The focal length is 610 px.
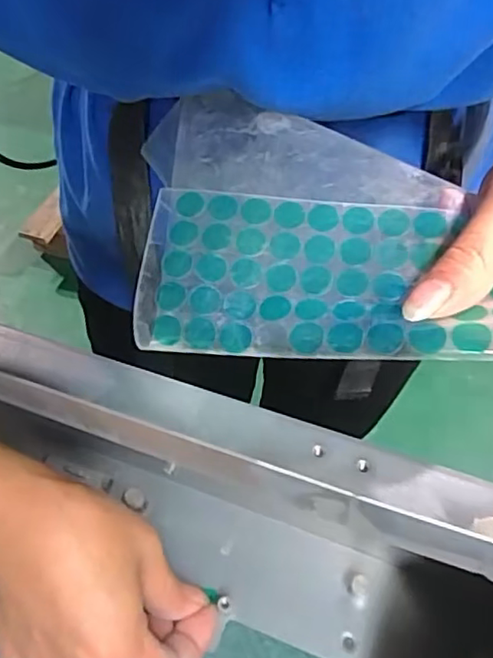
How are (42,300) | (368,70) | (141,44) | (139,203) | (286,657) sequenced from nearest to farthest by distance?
(141,44)
(368,70)
(286,657)
(139,203)
(42,300)

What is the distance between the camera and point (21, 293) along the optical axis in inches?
55.23

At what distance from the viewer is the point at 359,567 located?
30.4cm

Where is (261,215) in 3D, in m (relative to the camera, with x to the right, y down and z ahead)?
(0.006, -0.044, 0.232)

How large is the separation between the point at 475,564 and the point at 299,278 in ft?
0.36

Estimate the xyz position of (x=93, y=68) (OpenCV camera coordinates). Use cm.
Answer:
(-6.3, -10.7, 24.4)

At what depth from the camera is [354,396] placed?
49.9cm

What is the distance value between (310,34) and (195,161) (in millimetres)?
66

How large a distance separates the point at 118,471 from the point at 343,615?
0.13 m

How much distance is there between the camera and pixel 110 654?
23.1 cm

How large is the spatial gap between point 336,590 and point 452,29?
0.25m

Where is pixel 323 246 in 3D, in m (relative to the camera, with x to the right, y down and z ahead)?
(0.029, -0.031, 0.226)

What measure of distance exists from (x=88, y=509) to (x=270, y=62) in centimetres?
18.8

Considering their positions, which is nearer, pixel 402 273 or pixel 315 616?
pixel 402 273

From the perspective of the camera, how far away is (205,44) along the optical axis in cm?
21.8

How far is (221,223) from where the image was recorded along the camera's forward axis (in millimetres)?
232

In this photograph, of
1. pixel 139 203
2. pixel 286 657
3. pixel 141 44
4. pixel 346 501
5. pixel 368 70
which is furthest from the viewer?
pixel 139 203

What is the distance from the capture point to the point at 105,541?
0.24 meters

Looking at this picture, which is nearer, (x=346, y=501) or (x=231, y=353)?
(x=346, y=501)

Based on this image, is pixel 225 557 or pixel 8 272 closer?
pixel 225 557

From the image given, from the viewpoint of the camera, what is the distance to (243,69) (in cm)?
22.9

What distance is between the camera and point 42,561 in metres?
0.23

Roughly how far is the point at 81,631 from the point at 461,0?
0.884 ft
